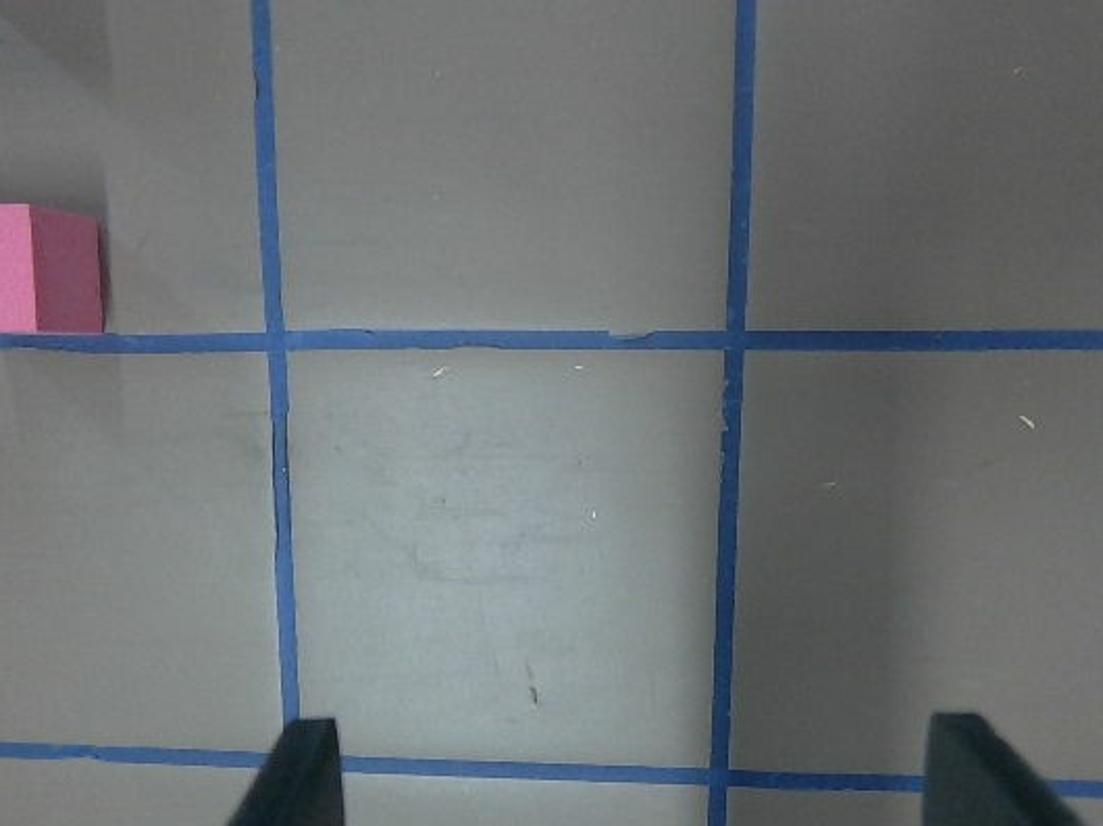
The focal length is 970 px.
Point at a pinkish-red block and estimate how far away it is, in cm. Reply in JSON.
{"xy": [1, 269], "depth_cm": 46.0}
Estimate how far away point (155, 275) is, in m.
0.514
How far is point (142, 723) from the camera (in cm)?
55.9
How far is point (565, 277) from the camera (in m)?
0.498
